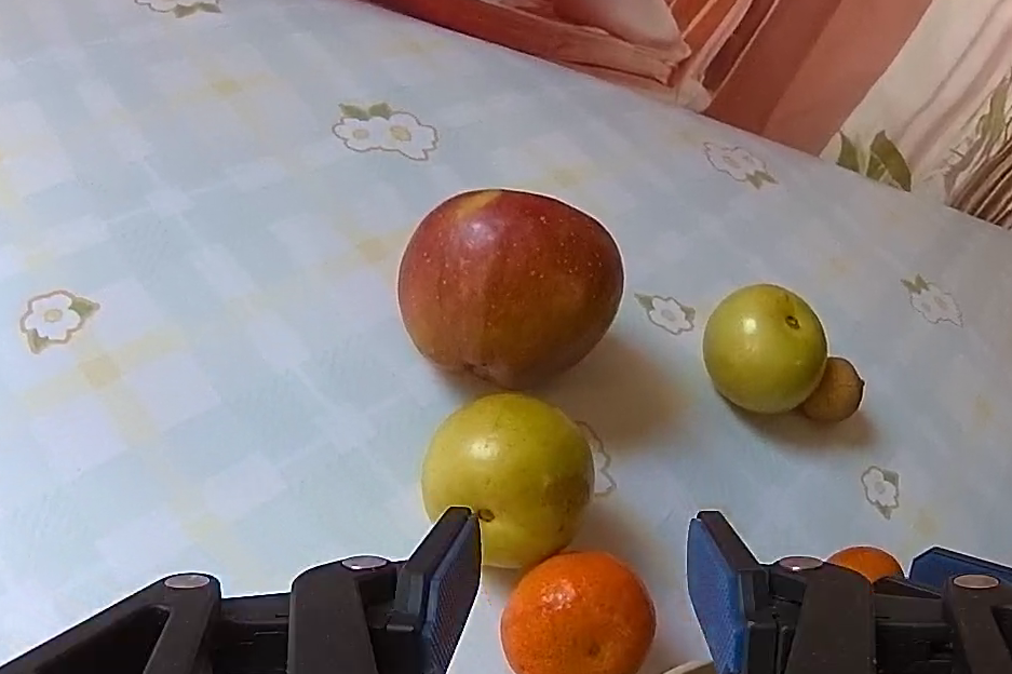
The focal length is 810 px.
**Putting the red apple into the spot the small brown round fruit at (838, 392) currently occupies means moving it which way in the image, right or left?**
right

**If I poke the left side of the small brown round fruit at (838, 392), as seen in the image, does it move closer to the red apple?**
no

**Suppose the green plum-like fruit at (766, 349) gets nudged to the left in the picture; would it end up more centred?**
yes

